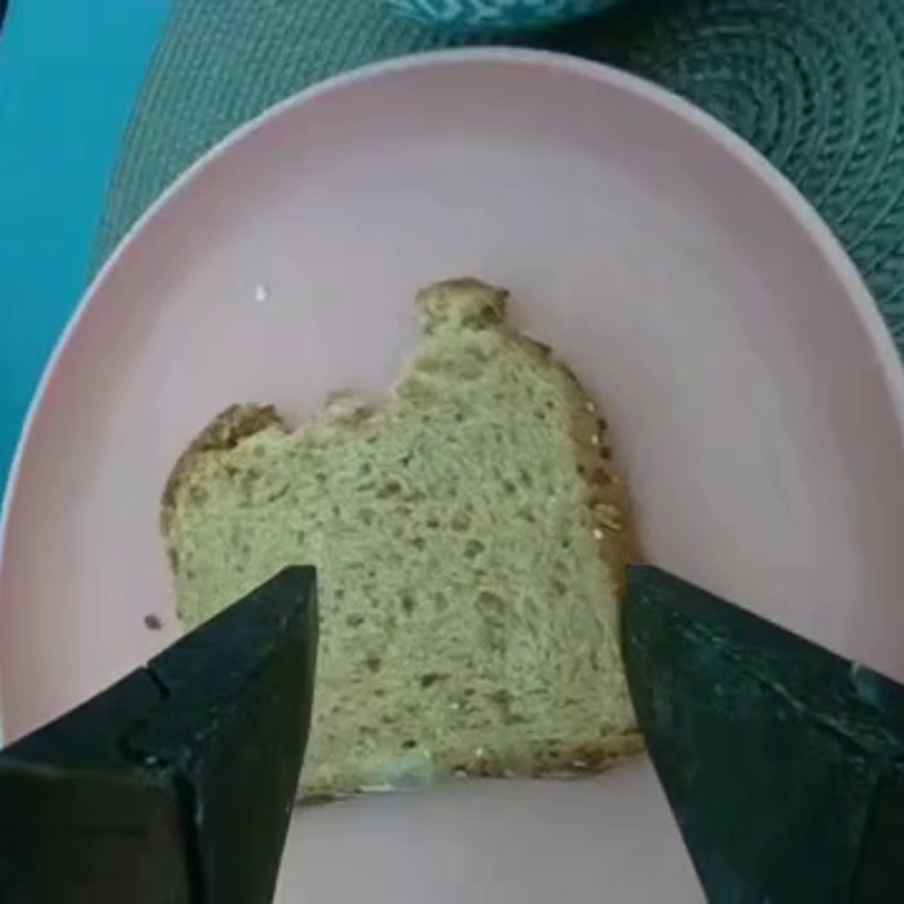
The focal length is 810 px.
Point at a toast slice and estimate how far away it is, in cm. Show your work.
Pixel: (448, 500)
Endpoints: (326, 411), (546, 774)
Size in the image = sqrt((546 - 326)^2 + (774 - 411)^2) = 424 px
Actual size: about 8.3 cm
Distance = focal length * actual size / size in the image = 810 * 8.3 / 424 = 15.9 cm
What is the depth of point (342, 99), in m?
0.165
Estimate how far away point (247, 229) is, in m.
0.192
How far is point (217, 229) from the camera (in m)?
0.193
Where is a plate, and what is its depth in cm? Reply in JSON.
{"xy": [511, 166], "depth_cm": 15.7}
